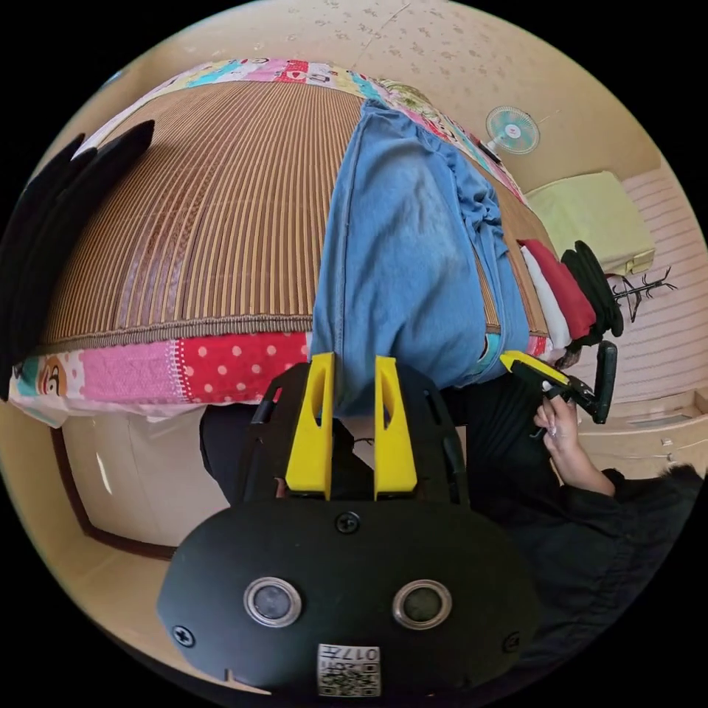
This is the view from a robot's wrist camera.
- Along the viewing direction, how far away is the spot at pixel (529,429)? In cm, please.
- Approximately 38.5 centimeters.
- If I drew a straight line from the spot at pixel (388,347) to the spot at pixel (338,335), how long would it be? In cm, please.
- Approximately 5.4 centimeters.
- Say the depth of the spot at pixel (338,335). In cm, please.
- Approximately 18.8 centimeters.
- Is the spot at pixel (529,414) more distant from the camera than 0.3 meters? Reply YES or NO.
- YES.
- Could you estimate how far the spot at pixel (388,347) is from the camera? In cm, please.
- Approximately 20.9 centimeters.
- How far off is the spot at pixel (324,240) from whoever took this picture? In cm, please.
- Approximately 19.1 centimeters.
